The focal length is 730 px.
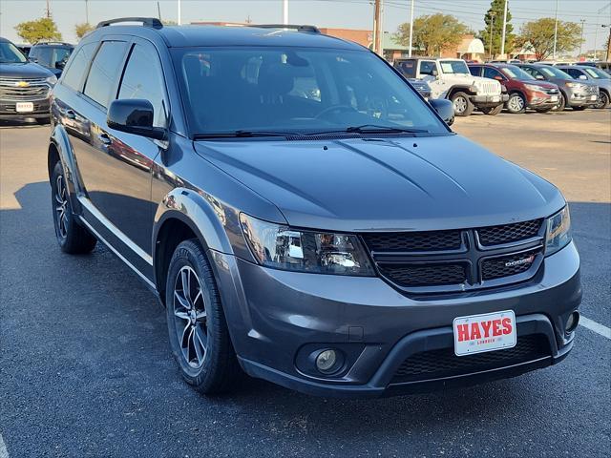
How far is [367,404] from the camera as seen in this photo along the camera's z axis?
350cm

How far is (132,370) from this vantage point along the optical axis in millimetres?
3846

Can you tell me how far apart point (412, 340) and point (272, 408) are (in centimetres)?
94

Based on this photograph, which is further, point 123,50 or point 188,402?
point 123,50

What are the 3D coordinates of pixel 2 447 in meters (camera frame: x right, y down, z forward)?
(-1.28, 0.92, 3.07)

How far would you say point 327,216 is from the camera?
9.50 ft

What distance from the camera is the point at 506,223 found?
306cm

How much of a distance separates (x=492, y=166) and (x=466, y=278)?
875 mm

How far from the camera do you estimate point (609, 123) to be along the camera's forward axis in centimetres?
2238

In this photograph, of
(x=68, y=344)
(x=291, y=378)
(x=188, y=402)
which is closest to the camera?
(x=291, y=378)

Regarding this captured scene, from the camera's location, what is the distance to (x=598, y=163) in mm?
12555

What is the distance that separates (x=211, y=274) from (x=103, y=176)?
181 cm

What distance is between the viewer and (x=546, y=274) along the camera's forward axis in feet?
10.4

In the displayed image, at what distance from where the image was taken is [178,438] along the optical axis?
3.17 metres

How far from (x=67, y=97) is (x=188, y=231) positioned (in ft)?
8.71

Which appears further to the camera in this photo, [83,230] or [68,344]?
[83,230]

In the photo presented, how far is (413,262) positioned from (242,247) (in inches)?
27.8

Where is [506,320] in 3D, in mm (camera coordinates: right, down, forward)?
(824, 374, 2982)

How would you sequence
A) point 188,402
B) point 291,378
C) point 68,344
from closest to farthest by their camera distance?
1. point 291,378
2. point 188,402
3. point 68,344

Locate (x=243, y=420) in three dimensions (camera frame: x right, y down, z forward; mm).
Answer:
(-283, 879, 3340)

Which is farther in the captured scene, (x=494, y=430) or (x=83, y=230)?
(x=83, y=230)

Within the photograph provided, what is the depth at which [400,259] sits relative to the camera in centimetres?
288

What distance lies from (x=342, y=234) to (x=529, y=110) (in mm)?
26548
